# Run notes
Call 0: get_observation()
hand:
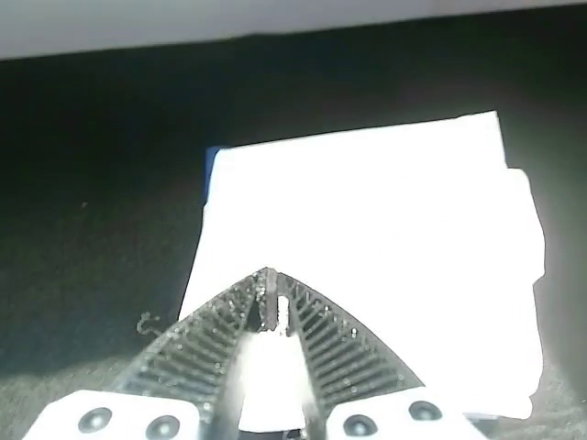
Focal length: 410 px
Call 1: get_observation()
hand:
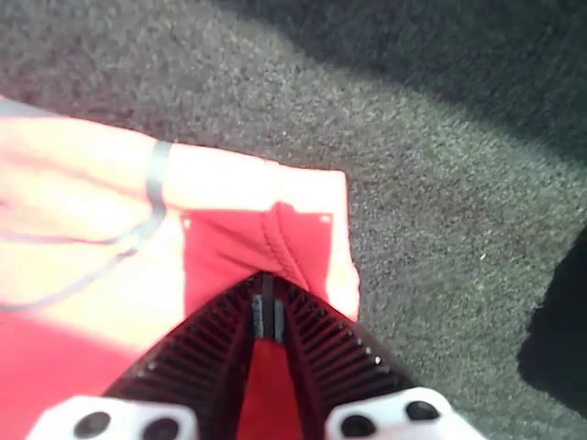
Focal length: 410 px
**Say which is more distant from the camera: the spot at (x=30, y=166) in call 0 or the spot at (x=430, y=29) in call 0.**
spot at (x=430, y=29) in call 0

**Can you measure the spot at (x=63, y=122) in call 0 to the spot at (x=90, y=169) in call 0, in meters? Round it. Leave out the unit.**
0.04

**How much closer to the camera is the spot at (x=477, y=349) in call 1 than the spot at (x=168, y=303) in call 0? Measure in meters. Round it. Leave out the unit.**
0.13

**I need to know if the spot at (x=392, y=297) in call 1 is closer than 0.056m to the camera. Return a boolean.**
false

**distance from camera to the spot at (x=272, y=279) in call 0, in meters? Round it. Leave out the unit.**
0.13

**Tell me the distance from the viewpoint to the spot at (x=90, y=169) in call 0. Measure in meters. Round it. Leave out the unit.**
0.29

